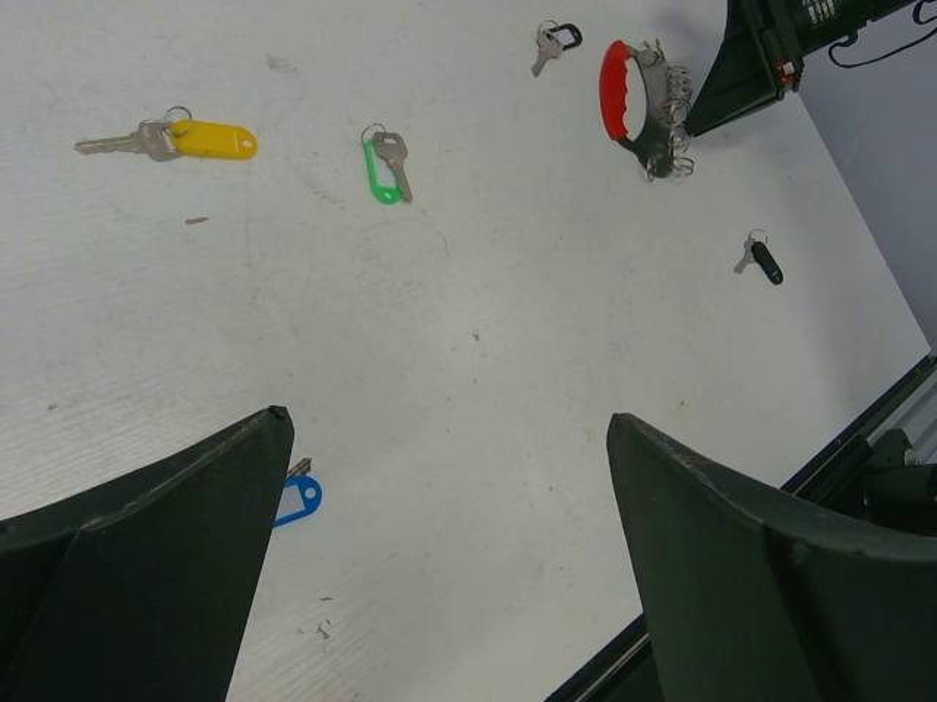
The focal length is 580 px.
Does the small silver metal key at x=148, y=139 lie on the left-hand or right-hand side of the gripper? -> left
How much reach is still needed along the approach axis to get level with the small silver metal key at x=148, y=139? Measure in centimeters. Number only. -> 21.9
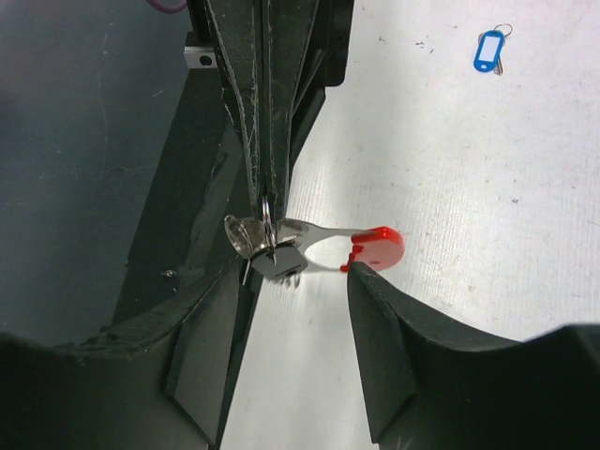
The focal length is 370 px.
Does the red grip lie on the left-hand or right-hand side of the gripper? -> right
How much reach is still needed along the approach axis to get level with the red grip? Measure in centimeters. Number only. -> 2.4
